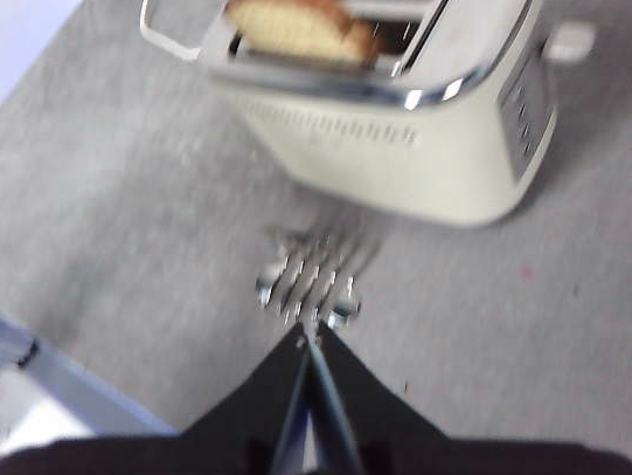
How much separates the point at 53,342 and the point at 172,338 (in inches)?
6.72

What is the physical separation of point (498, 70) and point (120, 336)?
0.46m

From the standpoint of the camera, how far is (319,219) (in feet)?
1.75

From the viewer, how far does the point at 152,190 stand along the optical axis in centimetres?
65.9

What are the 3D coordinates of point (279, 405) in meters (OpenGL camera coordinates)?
(-0.006, -0.028, -0.088)

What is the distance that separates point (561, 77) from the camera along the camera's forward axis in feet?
1.62

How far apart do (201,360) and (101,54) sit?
60.1cm

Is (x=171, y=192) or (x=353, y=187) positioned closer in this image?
(x=353, y=187)

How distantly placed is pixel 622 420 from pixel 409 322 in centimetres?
16.3

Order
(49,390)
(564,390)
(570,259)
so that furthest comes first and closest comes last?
(49,390)
(570,259)
(564,390)

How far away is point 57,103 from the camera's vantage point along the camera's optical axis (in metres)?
0.85

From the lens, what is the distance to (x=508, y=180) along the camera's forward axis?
40.3cm

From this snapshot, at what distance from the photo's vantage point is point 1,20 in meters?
1.34

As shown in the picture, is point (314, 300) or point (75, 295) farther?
point (75, 295)

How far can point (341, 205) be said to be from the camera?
530mm

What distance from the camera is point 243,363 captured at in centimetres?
49.4

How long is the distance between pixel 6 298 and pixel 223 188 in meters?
0.33

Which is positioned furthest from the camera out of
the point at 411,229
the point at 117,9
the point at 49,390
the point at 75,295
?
the point at 117,9

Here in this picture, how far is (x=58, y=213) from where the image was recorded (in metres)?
0.71

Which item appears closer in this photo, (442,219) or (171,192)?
(442,219)

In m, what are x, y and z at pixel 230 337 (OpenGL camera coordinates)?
(-0.083, -0.097, -0.512)

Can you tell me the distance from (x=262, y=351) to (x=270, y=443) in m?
0.43

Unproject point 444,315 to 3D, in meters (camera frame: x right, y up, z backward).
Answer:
(0.106, -0.064, -0.437)
